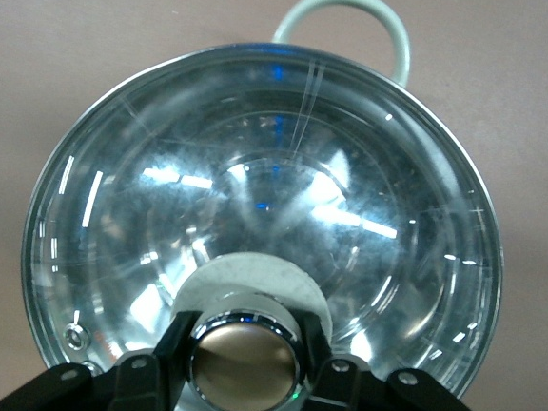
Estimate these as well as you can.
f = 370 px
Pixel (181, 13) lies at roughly 294 millimetres from the camera.
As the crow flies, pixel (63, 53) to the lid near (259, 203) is 217 millimetres.
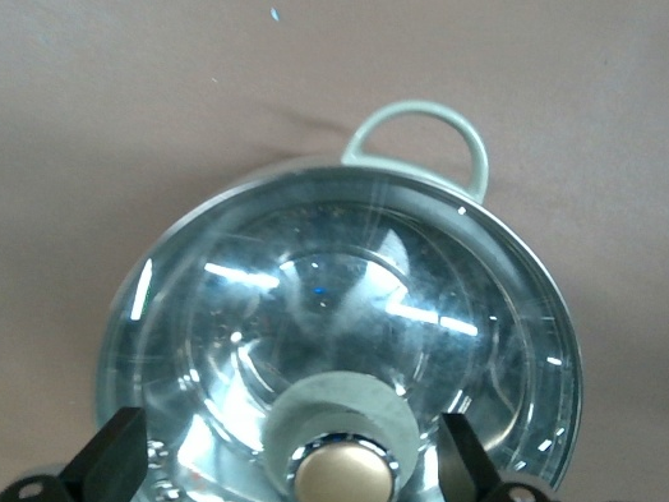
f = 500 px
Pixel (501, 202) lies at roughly 367 millimetres from the camera.
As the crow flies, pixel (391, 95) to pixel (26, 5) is 255 millimetres.
